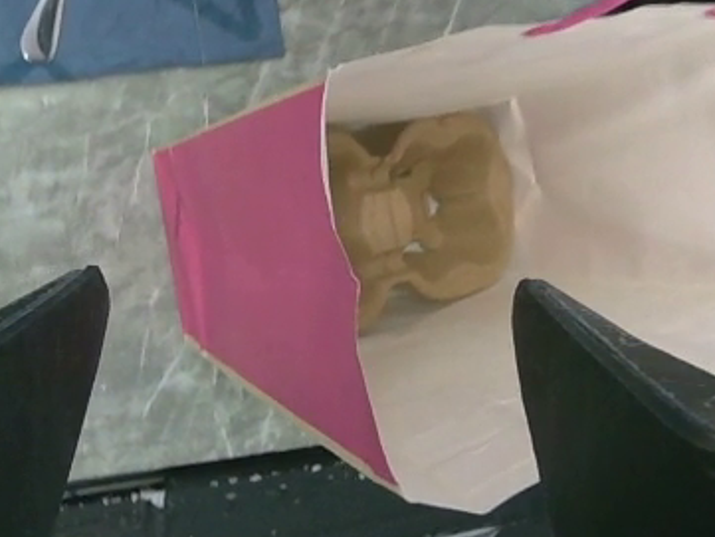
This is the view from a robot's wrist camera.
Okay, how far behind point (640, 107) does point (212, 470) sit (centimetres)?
9.4 centimeters
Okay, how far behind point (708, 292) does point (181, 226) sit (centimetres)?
5.6 centimeters
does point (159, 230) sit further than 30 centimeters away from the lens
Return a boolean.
true
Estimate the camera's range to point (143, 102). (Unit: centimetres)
42.6 centimeters
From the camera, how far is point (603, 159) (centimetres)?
40.7 centimeters
